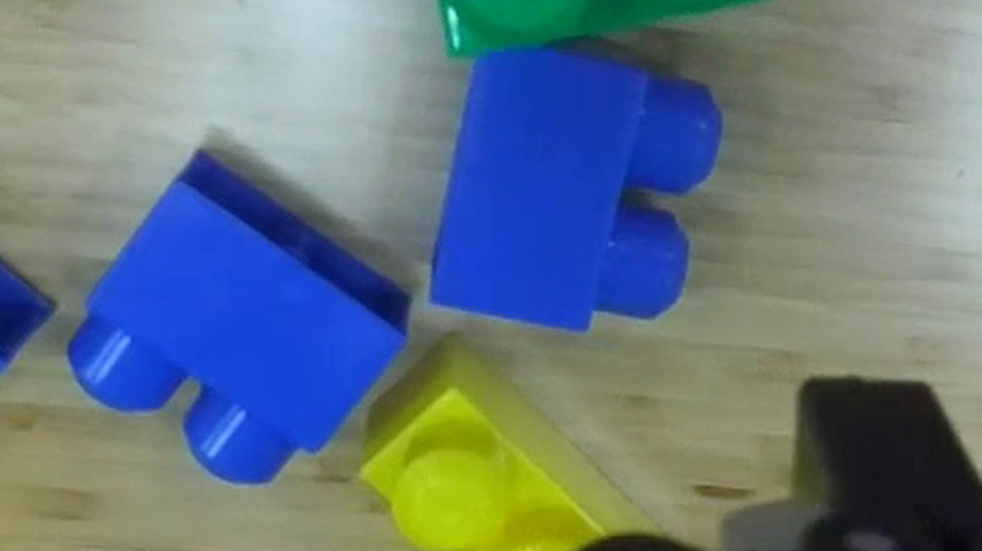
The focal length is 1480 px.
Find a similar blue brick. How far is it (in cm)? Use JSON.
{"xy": [588, 130], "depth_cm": 32.5}
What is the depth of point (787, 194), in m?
0.373
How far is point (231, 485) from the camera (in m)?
0.382
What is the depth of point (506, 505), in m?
0.334
